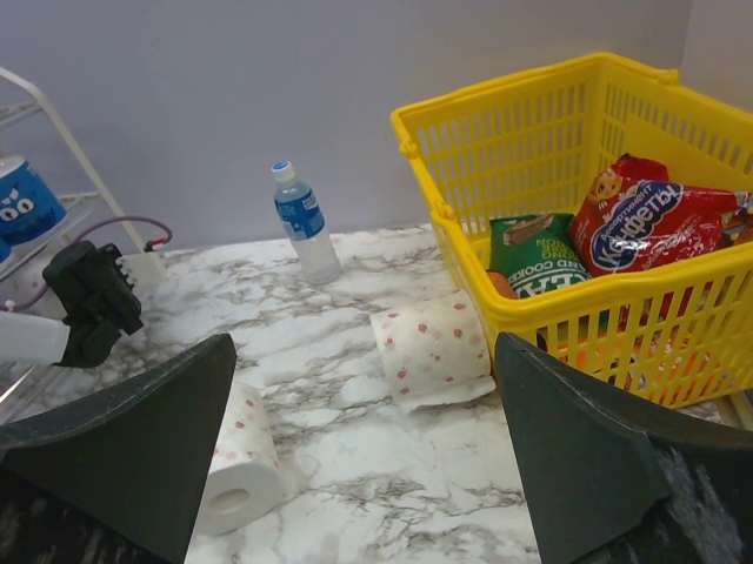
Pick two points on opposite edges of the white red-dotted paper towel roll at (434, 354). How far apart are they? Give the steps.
Real size ≈ 11.6 cm
Opposite edges: (420, 302), (447, 402)
Size in pixels = sqrt((447 - 420)^2 + (402 - 302)^2) = 104 px
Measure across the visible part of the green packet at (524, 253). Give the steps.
Real size ≈ 11.1 cm
Opposite edges: (489, 264), (570, 241)
Size in pixels = sqrt((570 - 489)^2 + (264 - 241)^2) = 84 px
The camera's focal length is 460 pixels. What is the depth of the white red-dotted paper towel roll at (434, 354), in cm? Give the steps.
Distance from the camera = focal length * real size / size in pixels = 460 * 11.6 / 104 = 51.3 cm
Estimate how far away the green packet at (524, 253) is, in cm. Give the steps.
Distance from the camera = focal length * real size / size in pixels = 460 * 11.1 / 84 = 60.8 cm
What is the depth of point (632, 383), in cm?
41.3
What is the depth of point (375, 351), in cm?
63.6
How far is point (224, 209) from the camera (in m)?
0.913
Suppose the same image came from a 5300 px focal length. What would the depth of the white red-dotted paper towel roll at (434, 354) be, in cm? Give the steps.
Distance from the camera = focal length * real size / size in pixels = 5300 * 11.6 / 104 = 591.2 cm
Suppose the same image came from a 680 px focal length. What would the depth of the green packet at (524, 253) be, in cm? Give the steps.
Distance from the camera = focal length * real size / size in pixels = 680 * 11.1 / 84 = 89.9 cm
